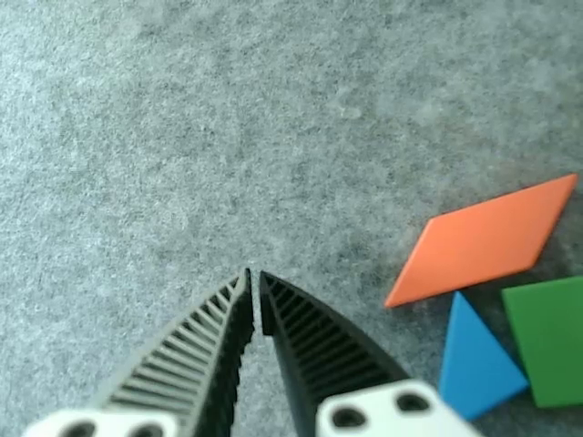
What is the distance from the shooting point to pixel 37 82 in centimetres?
23.8

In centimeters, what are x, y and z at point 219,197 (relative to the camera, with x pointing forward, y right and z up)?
(18.2, -3.2, 1.2)

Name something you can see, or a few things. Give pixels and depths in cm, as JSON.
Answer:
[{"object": "orange parallelogram", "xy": [488, 238], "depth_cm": 13.2}, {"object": "green square", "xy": [550, 336], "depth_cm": 12.4}, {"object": "small blue triangle", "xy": [475, 360], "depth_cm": 12.4}]

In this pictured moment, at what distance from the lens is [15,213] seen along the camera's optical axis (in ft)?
0.734

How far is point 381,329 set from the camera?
0.490 feet

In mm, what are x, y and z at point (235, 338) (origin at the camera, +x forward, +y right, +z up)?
(105, -14, -29)

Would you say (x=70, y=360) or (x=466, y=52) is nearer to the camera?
(x=466, y=52)

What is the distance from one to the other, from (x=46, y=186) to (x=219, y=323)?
0.548 feet

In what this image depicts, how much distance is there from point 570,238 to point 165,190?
0.164 metres

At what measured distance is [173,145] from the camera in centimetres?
19.6

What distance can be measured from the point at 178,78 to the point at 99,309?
117 millimetres

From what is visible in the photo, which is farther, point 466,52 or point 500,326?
point 466,52

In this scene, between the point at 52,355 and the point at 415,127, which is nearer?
the point at 415,127

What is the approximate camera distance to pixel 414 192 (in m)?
0.157

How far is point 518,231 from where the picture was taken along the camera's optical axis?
12.9 centimetres

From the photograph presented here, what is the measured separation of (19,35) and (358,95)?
0.715 feet

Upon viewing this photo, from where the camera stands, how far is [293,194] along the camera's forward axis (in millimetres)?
172

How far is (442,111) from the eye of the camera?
16.1cm
